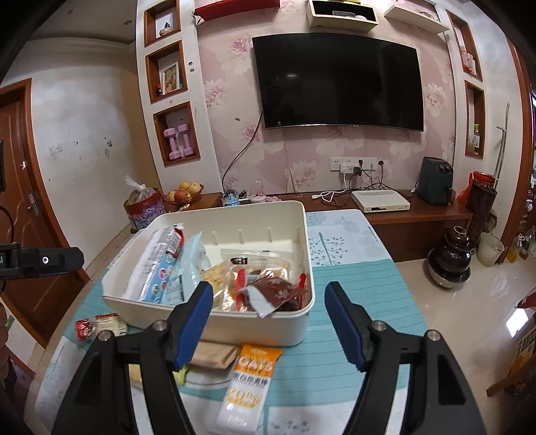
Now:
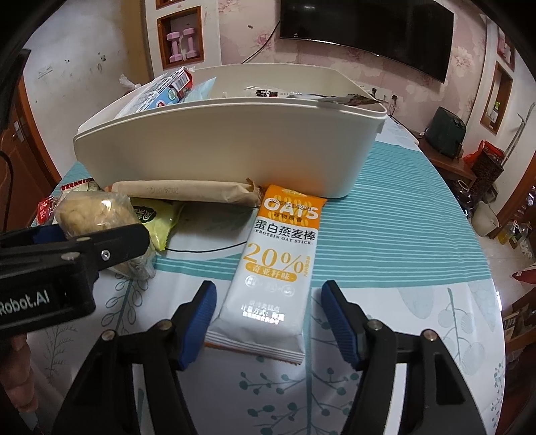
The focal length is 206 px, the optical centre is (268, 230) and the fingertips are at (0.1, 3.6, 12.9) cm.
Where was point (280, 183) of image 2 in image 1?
[250, 342]
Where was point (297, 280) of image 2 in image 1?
[255, 407]
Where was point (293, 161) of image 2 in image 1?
[253, 336]
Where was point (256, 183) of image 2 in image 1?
[234, 344]
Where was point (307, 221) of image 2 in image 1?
[264, 372]
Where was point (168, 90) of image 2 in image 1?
[165, 256]
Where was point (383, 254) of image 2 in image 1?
[317, 383]
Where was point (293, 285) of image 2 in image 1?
[252, 409]
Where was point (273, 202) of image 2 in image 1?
[244, 360]
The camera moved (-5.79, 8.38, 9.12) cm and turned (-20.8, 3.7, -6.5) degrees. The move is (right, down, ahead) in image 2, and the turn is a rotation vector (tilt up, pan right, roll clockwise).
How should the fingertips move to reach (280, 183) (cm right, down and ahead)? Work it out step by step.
Same point in image 1: (250, 342)
Lens distortion: too large to triangulate
Depth by eye ≈ 16.0 cm
Right of the camera = (x - centre x) · depth / focal length = (280 - 268) · 16.0 / 206 = 0.9 cm
Down from the camera = (y - centre y) · depth / focal length = (183 - 230) · 16.0 / 206 = -3.7 cm
Offset = (right, down, depth) - fingertips = (0.9, -3.7, 16.0) - (0.1, 3.6, 12.9) = (0.8, -7.3, 3.1) cm
Would the fingertips close on that exact spot? no
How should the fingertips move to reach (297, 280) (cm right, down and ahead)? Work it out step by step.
Same point in image 1: (255, 407)
Lens distortion: too large to triangulate
Depth by eye ≈ 11.1 cm
Right of the camera = (x - centre x) · depth / focal length = (297 - 268) · 11.1 / 206 = 1.6 cm
Down from the camera = (y - centre y) · depth / focal length = (280 - 230) · 11.1 / 206 = 2.7 cm
Offset = (right, down, depth) - fingertips = (1.6, 2.7, 11.1) - (0.1, 3.6, 12.9) = (1.5, -0.9, -1.8) cm
Would the fingertips close on that exact spot? maybe
